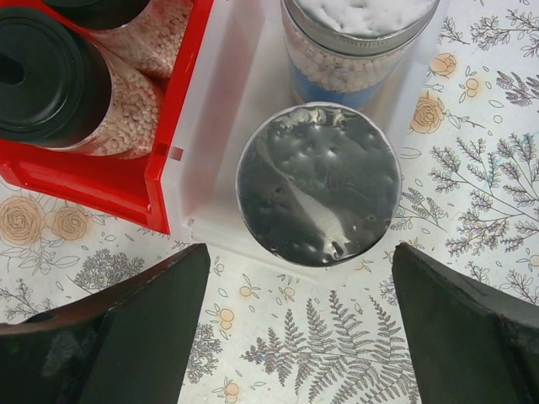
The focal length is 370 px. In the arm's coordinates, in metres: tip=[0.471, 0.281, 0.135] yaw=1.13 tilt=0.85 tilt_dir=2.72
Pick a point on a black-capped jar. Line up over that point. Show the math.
Black-capped jar: pixel (80, 108)
Where the gripper would land: (298, 250)
Offset right in the picture ≈ -0.103 m
Offset up in the picture ≈ 0.064 m
Picture right, in the arm's axes = (cos(yaw), sin(yaw)) = (cos(1.13), sin(1.13)) = (0.427, 0.904)
Picture up, in the arm's axes = (-sin(yaw), cos(yaw)) = (-0.904, 0.427)
Move = offset right × picture right + offset up × picture up = -0.103 × (0.427, 0.904) + 0.064 × (-0.904, 0.427) = (-0.102, -0.066) m
New position = tip + move = (0.471, 0.281) + (-0.102, -0.066) = (0.369, 0.215) m
Length of the move = √((-0.102)² + (-0.066)²) = 0.121 m
Lined up before moving (within 0.02 m)? 0.121 ≥ 0.02, so no
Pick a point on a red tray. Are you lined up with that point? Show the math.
Red tray: pixel (109, 184)
Where the gripper would land: (298, 250)
Offset right in the picture ≈ -0.128 m
Offset up in the picture ≈ 0.030 m
Picture right, in the arm's axes = (cos(yaw), sin(yaw)) = (cos(1.13), sin(1.13)) = (0.427, 0.904)
Picture up, in the arm's axes = (-sin(yaw), cos(yaw)) = (-0.904, 0.427)
Move = offset right × picture right + offset up × picture up = -0.128 × (0.427, 0.904) + 0.030 × (-0.904, 0.427) = (-0.082, -0.103) m
New position = tip + move = (0.471, 0.281) + (-0.082, -0.103) = (0.389, 0.178) m
Length of the move = √((-0.082)² + (-0.103)²) = 0.132 m
Lined up (within 0.02 m)? 0.132 ≥ 0.02, so no
